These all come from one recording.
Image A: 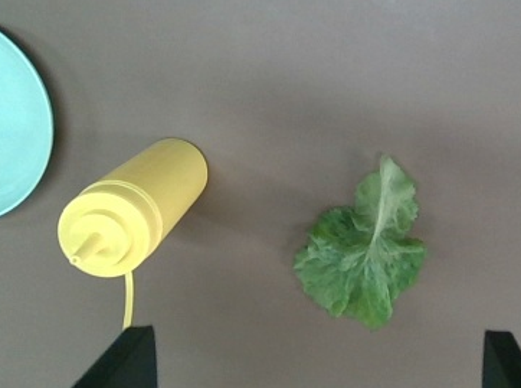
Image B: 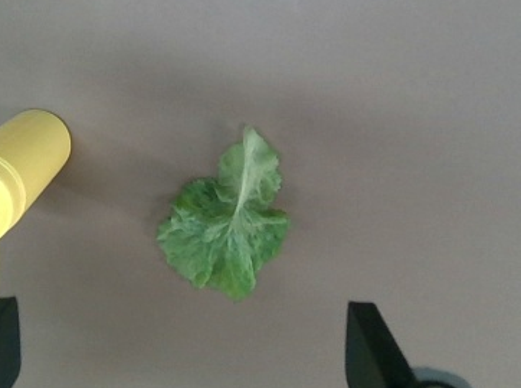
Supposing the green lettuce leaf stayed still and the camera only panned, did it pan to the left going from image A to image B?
no
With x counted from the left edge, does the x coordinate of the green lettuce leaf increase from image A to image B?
no
